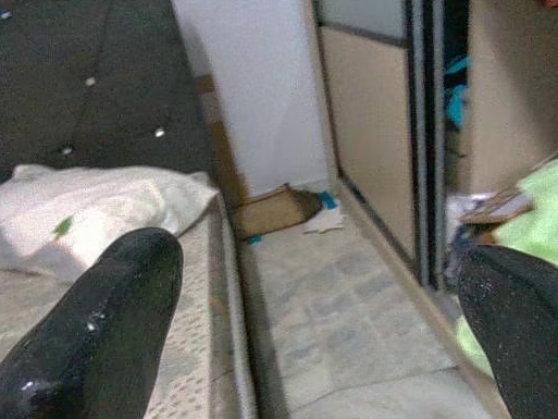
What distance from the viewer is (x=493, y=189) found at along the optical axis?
107.1cm

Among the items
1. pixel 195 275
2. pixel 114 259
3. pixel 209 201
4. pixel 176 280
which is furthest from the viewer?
pixel 209 201

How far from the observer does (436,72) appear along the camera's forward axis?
3.012ft

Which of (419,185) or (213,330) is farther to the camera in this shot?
(419,185)

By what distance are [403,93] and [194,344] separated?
716 millimetres

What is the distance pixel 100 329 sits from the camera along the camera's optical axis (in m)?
0.07

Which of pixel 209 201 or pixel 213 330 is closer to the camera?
pixel 213 330

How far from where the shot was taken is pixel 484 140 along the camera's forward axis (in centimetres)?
101.8

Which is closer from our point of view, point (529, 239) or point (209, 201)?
point (529, 239)

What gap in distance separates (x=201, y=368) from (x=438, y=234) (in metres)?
0.67

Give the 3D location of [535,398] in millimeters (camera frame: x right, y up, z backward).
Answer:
(44, -32, -73)

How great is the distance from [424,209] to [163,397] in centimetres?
72.7

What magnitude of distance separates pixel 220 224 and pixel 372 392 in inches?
21.67

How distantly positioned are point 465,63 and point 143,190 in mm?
763

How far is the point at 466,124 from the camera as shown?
3.377ft

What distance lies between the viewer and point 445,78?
1.01 metres

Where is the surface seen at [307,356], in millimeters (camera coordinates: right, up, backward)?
(75, -388, -1158)

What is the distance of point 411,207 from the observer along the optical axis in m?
1.11

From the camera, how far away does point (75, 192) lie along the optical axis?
1.00m

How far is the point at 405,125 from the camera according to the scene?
1.06 meters

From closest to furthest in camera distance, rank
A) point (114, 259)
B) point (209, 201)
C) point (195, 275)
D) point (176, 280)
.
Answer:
point (114, 259) → point (176, 280) → point (195, 275) → point (209, 201)

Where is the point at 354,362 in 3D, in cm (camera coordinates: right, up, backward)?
(19.2, -39.1, -111.1)

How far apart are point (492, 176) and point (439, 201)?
14.8 centimetres
